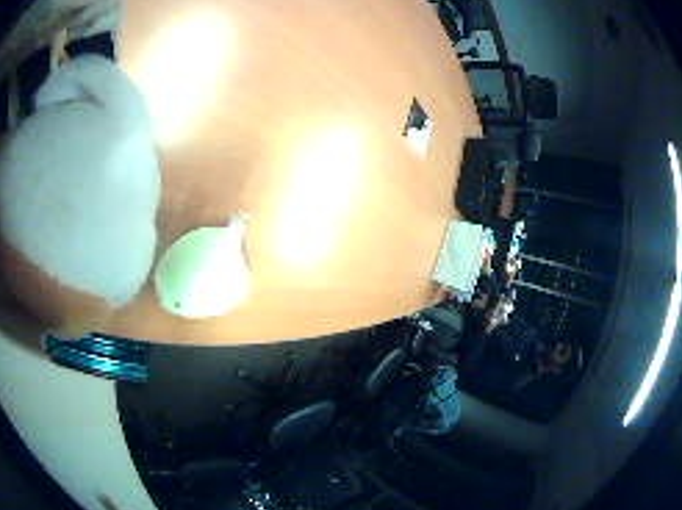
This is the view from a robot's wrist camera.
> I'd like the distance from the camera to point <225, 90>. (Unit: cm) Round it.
22 cm.
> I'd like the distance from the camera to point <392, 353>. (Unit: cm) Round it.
161 cm.
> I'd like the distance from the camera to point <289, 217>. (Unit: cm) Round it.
38 cm.
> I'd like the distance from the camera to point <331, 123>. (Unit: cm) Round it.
37 cm.
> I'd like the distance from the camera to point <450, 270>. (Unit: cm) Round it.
98 cm.
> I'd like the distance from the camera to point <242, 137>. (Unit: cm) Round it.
27 cm.
